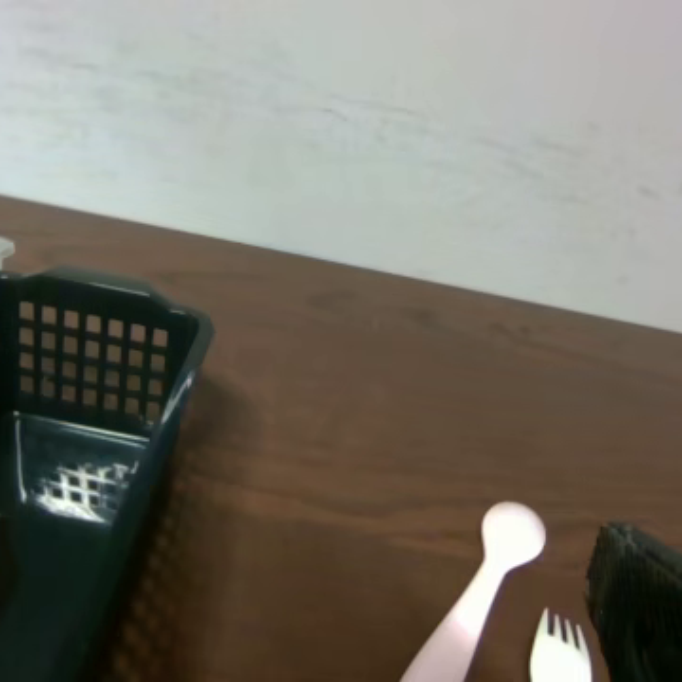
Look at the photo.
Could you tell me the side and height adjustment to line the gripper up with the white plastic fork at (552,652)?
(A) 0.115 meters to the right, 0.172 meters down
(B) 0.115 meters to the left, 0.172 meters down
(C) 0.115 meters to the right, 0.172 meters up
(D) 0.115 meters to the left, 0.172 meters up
(A)
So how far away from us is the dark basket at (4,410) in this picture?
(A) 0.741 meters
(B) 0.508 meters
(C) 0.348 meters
(C)
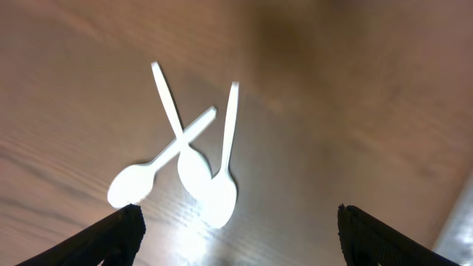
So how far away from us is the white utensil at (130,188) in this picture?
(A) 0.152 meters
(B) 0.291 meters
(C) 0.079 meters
(B)
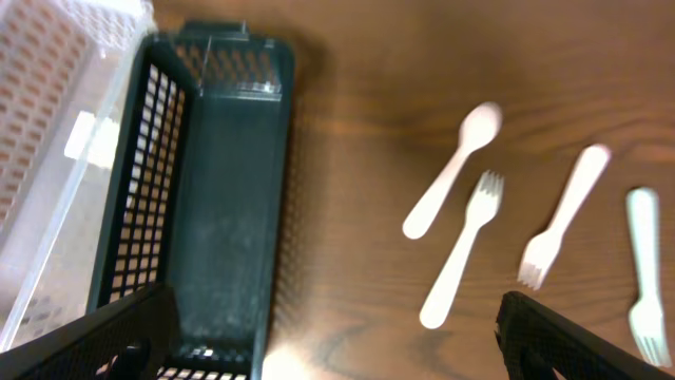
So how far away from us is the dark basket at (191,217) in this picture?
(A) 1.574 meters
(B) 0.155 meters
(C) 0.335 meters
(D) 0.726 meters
(C)
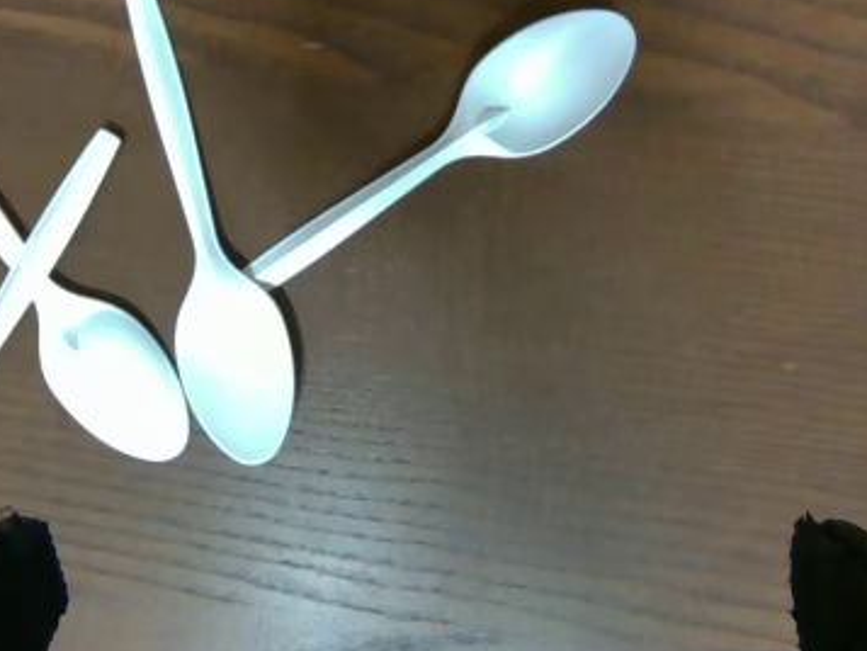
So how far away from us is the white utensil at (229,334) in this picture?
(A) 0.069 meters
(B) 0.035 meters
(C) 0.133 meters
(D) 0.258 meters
(D)
